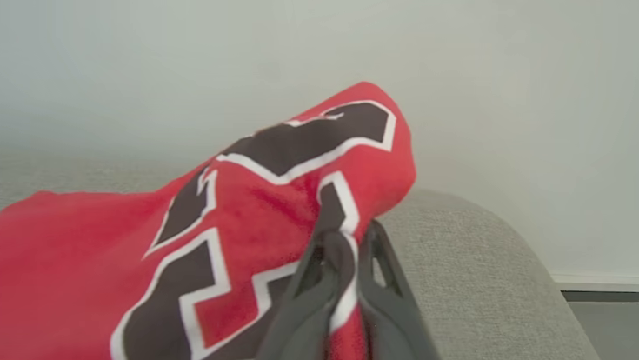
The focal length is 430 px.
(1) What's the depth to the point at (68, 147) in millimetres? Roughly is fine. Return JSON.
Solution: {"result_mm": 391}
(2) please estimate depth for the point at (376, 41)
[millimetres] Roughly is fine. Return JSON.
Solution: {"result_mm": 346}
(3) From the viewpoint of this shot, is the point at (216, 122) under 700 mm away? Return JSON.
Solution: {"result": true}
(4) Can you tell how far the point at (502, 114) is from the camera in millimetres? Roughly is fine. Return JSON.
Solution: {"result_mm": 391}
(5) How far back from the lens is the point at (618, 268) in millimetres? Roughly is fine. Return JSON.
Solution: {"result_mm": 548}
(6) How far does the point at (376, 41) sit from the point at (618, 268) in millimetres? Roughly is fine. Return JSON.
Solution: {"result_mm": 486}
